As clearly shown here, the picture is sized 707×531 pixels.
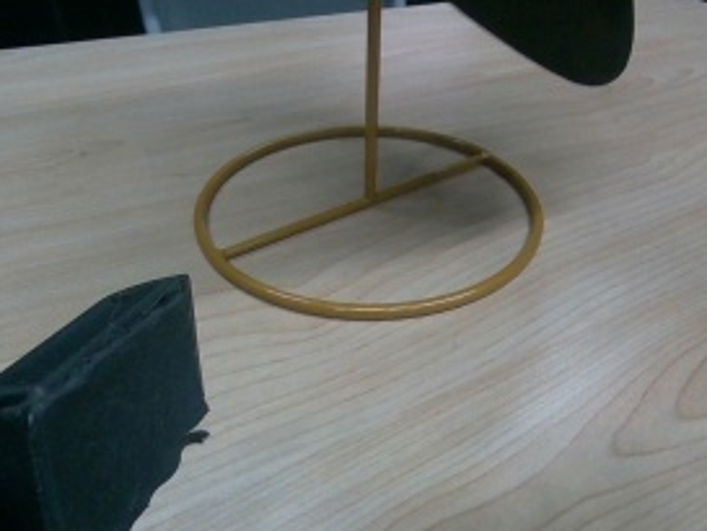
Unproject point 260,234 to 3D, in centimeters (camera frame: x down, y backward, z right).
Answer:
(-1.3, -25.4, -4.0)

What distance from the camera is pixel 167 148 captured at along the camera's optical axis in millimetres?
323

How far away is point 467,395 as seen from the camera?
0.18m

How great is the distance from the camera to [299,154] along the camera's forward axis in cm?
31.6

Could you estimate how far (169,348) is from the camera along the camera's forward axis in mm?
81

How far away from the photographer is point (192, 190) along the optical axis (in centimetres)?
28.7

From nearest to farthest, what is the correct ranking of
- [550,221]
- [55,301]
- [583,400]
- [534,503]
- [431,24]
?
1. [534,503]
2. [583,400]
3. [55,301]
4. [550,221]
5. [431,24]

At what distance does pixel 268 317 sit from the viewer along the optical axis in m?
0.21

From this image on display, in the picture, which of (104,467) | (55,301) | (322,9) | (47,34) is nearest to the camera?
(104,467)

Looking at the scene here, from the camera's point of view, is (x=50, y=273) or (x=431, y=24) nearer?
(x=50, y=273)

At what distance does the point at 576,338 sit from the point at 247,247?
138 millimetres

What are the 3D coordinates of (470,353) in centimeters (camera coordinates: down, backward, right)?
(3.1, -19.4, 4.1)

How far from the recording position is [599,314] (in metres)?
0.21

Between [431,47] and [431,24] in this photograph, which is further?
[431,24]

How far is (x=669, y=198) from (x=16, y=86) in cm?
41.1

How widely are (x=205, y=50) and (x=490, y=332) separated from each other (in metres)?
0.36

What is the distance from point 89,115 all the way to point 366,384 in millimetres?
272

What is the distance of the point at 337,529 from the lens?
0.15m

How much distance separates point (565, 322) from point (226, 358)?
12.3cm

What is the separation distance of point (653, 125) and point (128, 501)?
37.3 cm

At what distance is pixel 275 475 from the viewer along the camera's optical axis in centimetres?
15.9

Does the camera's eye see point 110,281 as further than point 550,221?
No

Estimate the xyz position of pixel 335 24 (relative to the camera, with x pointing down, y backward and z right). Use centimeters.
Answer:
(-21.7, -51.8, -1.5)
